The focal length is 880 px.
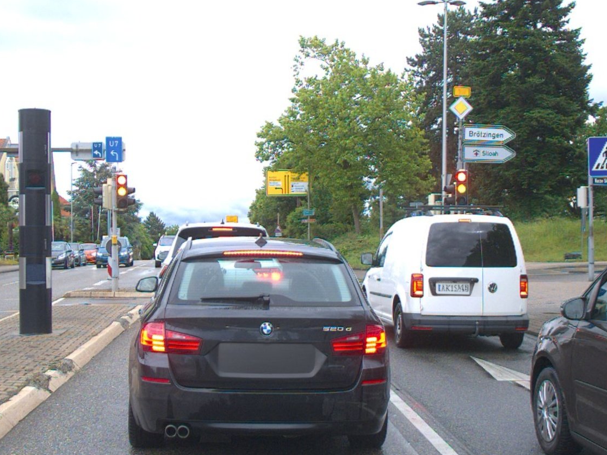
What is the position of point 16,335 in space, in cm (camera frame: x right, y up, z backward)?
(-403, -145, -1208)

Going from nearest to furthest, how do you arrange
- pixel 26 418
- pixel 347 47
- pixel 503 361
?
pixel 26 418 < pixel 503 361 < pixel 347 47

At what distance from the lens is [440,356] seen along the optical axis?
11.4m

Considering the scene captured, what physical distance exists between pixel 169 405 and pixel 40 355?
200 inches

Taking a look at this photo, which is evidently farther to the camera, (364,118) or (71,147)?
(364,118)

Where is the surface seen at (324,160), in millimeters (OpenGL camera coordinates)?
(1370, 4122, -56443)

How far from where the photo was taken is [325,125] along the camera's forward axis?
55.2 meters

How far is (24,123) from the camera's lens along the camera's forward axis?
39.7 feet

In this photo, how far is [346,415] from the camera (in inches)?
214

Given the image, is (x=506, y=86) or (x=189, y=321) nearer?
(x=189, y=321)

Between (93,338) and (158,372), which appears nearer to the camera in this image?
(158,372)

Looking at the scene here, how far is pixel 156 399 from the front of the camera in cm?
535

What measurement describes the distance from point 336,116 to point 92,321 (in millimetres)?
40585

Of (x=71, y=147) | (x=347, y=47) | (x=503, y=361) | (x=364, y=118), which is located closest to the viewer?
(x=503, y=361)

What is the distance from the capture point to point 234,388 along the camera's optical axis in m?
5.38

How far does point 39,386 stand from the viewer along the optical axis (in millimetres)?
8022

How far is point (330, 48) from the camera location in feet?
182

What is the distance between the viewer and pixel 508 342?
12076mm

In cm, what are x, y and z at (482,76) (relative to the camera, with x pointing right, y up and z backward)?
(1269, 1024, -6352)

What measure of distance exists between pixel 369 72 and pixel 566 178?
17.4 m

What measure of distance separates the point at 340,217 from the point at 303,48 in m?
11.4

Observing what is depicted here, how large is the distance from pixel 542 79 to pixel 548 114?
2.45 meters

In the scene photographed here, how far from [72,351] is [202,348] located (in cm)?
544
